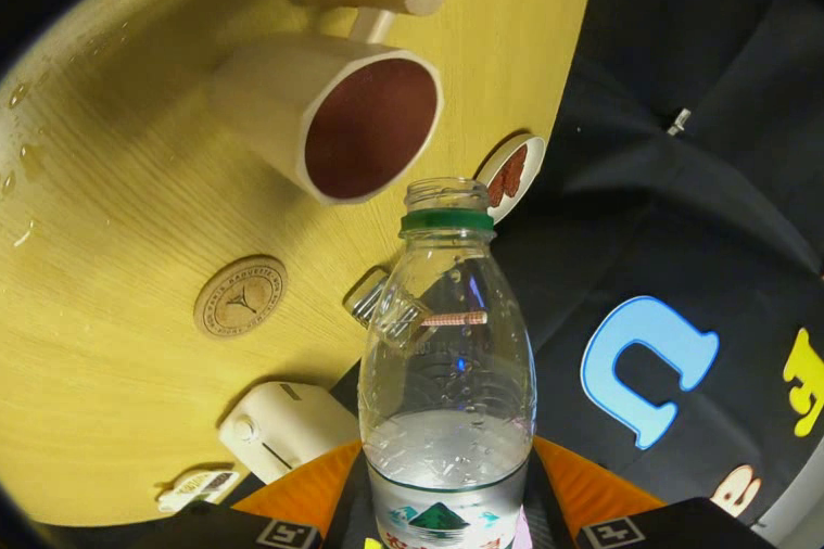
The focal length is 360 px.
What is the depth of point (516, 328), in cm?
11.1
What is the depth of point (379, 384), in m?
0.11
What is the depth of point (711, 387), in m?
0.60
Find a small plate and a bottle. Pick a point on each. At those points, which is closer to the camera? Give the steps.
Small plate: at (525, 143), depth ≈ 51.6 cm
Bottle: at (448, 396), depth ≈ 10.0 cm
Depths: 10.0 < 51.6
Closer: bottle
